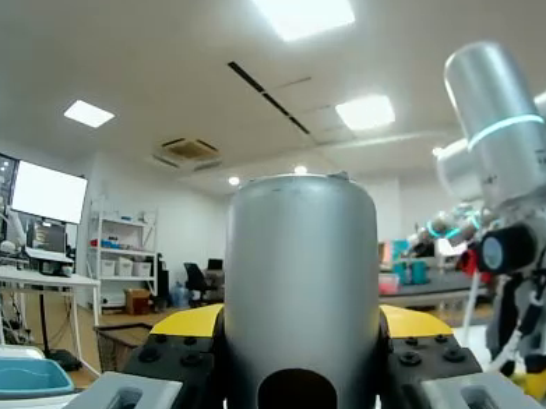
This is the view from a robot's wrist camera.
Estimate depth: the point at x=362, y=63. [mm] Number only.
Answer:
2388
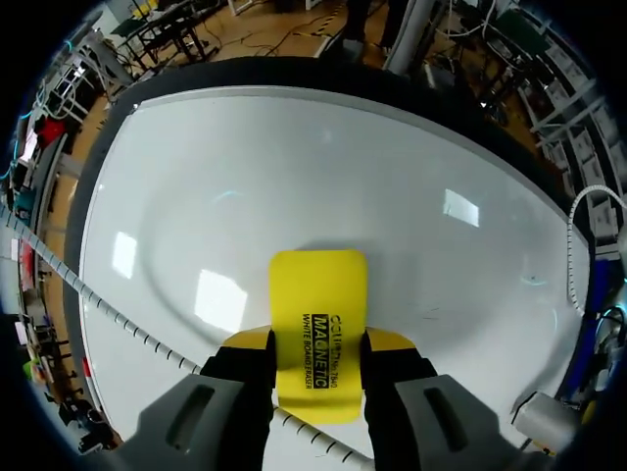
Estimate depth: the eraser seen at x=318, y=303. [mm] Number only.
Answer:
89
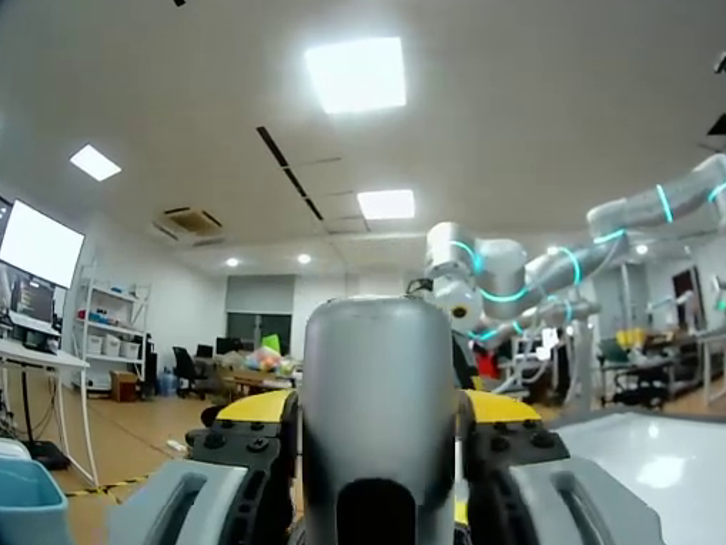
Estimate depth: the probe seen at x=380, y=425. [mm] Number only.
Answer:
78
